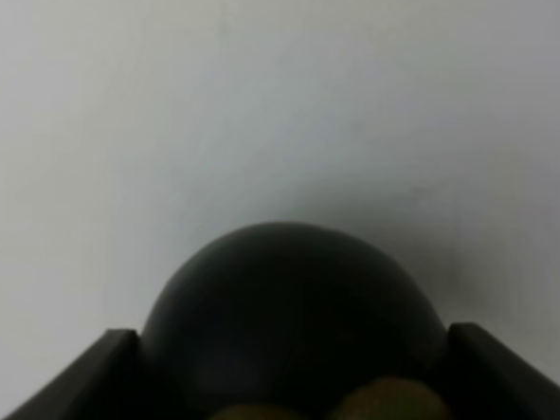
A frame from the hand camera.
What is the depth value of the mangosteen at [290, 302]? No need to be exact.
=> 10 cm
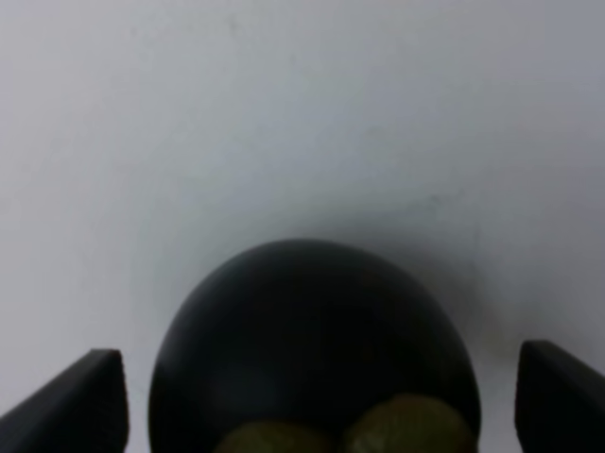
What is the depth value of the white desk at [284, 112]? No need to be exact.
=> 13 cm
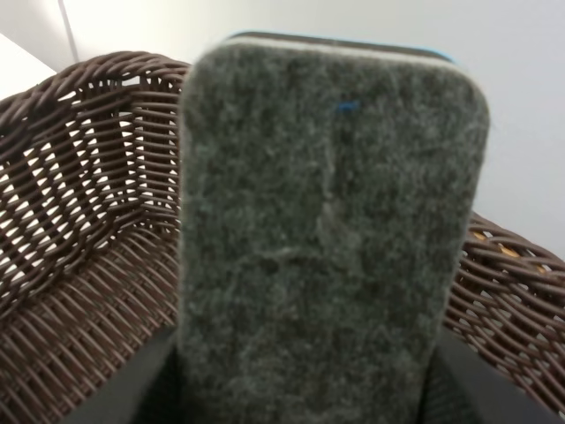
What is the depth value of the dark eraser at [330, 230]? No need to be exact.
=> 8 cm
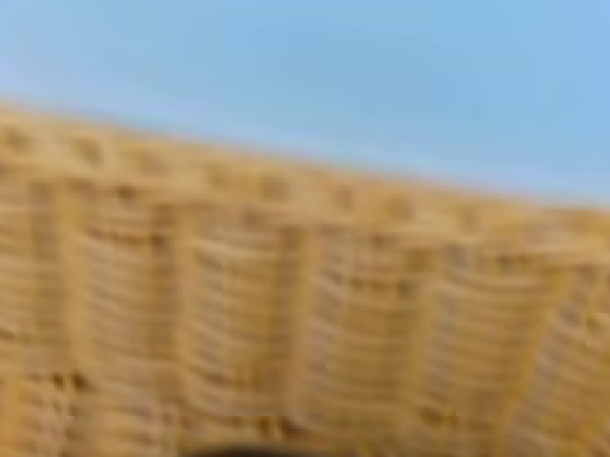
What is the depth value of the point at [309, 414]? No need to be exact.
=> 22 cm
